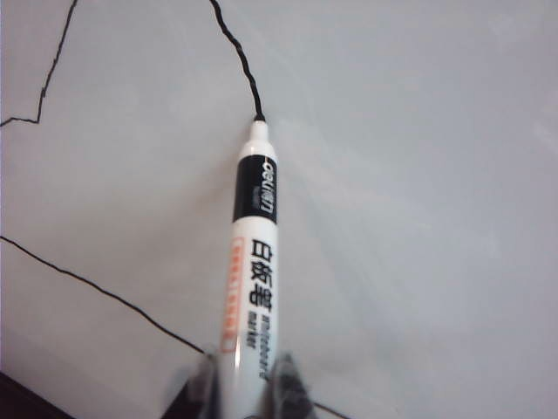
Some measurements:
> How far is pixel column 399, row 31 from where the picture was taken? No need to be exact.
5 in
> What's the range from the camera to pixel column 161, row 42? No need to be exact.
7 in
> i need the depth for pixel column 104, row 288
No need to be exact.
10 in
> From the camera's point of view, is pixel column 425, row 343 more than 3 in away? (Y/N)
Y
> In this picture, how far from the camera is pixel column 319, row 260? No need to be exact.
7 in
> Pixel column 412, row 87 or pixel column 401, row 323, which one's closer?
pixel column 412, row 87
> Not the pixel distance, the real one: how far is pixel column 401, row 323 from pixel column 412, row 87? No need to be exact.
4 in
